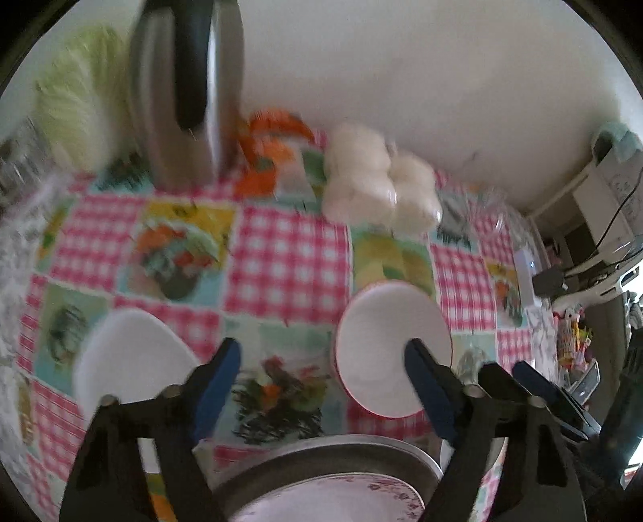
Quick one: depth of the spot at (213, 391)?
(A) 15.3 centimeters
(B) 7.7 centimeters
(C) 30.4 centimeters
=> (B)
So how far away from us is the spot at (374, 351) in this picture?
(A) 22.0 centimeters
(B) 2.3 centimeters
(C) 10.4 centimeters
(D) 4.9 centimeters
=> (A)
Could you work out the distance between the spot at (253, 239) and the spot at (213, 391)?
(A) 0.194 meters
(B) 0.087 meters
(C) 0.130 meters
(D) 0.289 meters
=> (A)
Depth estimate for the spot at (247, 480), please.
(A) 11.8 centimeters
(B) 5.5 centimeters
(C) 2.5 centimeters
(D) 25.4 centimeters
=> (A)
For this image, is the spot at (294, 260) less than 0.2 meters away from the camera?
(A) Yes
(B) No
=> (B)
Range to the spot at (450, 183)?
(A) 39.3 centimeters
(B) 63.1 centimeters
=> (A)
